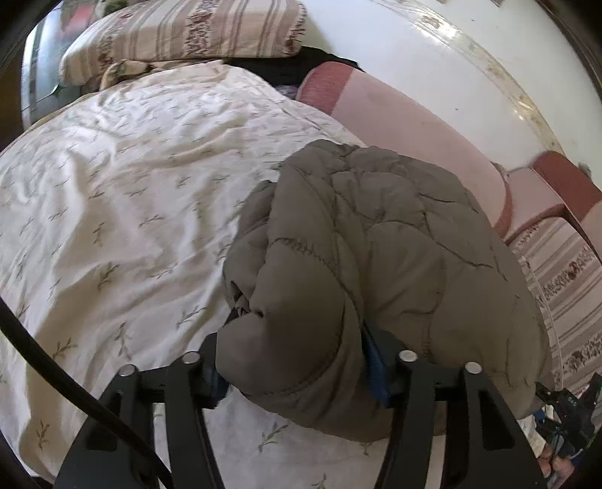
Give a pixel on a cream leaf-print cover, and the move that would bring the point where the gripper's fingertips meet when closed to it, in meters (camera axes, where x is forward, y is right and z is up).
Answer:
[112,210], offset (0.036, -0.179, 0.074)

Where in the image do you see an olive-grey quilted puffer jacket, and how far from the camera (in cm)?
(376, 271), 12.6 cm

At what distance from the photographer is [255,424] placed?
119mm

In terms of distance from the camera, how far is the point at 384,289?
121 mm

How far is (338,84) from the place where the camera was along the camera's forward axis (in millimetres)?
471

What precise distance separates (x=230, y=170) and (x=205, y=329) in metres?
0.20

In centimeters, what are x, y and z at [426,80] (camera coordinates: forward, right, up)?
(56.5, 45.5, 61.2)

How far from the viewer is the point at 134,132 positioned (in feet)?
0.83

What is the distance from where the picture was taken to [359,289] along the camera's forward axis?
10.9 cm

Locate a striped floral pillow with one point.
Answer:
(180, 34)

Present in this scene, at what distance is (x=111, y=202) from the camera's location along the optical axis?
6.69 inches

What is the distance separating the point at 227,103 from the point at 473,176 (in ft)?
2.23

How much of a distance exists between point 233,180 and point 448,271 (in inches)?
9.76

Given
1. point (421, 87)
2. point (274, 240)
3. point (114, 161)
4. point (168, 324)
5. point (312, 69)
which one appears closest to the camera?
point (274, 240)

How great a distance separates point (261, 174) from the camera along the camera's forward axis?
300mm

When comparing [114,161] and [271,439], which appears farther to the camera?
[114,161]

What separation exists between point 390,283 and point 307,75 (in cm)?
63.7

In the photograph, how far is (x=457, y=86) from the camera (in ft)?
1.75

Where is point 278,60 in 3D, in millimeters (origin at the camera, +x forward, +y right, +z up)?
(482, -58, 534)

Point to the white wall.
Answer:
[432,45]

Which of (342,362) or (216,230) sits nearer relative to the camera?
(342,362)
